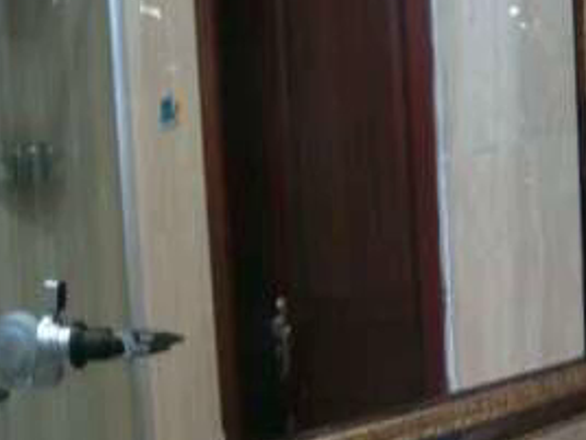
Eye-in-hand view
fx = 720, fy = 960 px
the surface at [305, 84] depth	1.61 meters
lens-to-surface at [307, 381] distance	1.61 meters
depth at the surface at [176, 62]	1.92 meters
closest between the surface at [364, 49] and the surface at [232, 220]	the surface at [364, 49]
